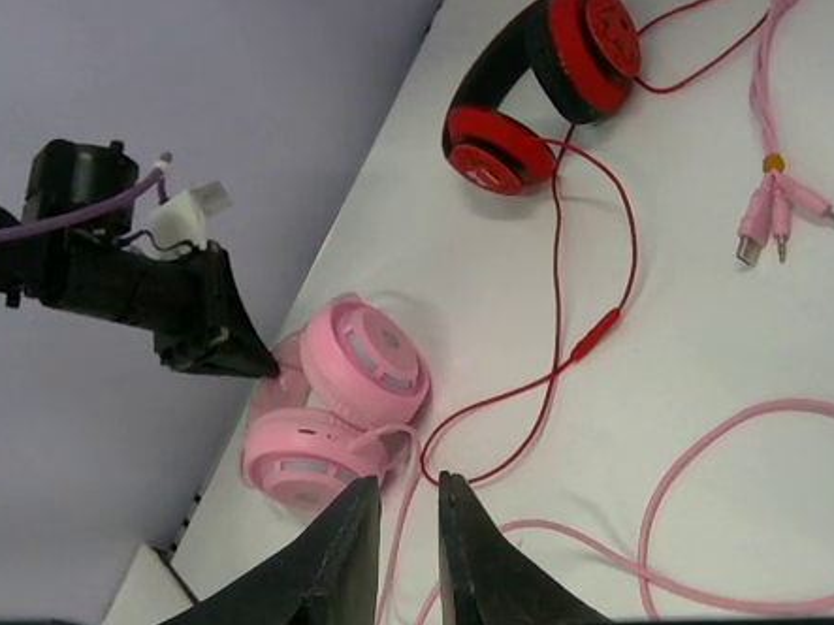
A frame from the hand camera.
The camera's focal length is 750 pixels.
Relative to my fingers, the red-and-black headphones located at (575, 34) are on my right.
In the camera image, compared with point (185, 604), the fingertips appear higher.
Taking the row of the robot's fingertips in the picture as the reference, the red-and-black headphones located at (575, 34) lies above it.
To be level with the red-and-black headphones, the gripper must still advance 407 mm.
